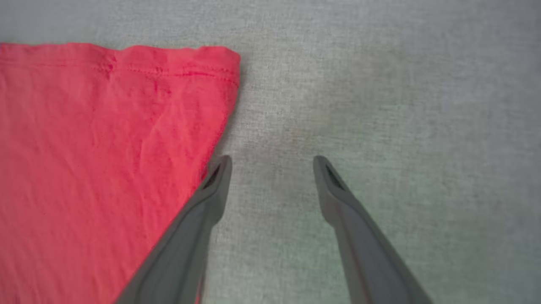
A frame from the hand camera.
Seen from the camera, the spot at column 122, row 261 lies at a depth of 11.9 cm.
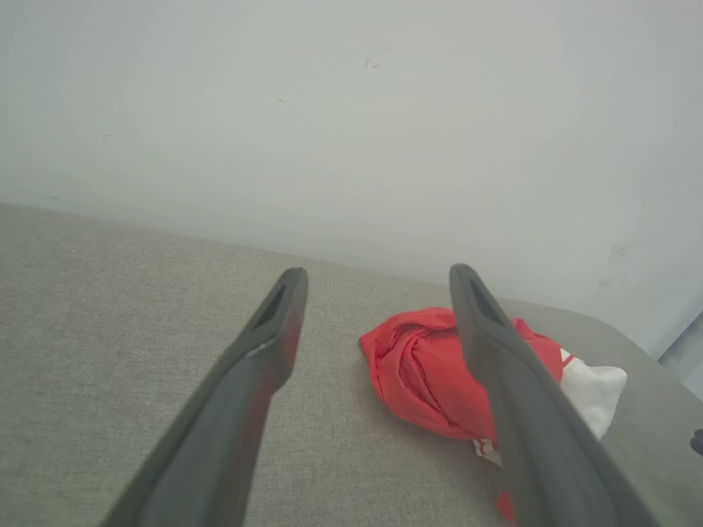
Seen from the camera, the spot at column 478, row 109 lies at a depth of 56.4 cm.
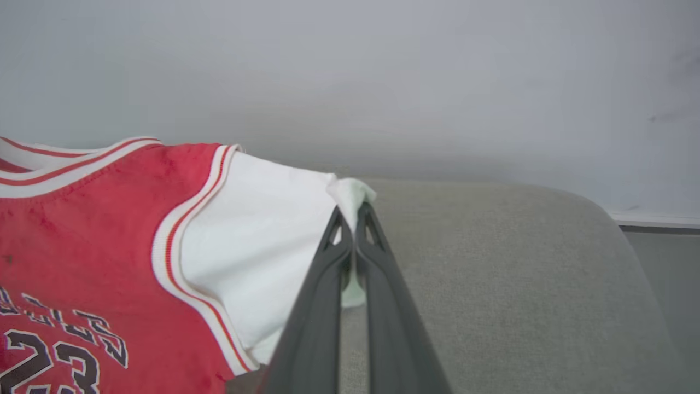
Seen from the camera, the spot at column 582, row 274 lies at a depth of 30.1 cm.
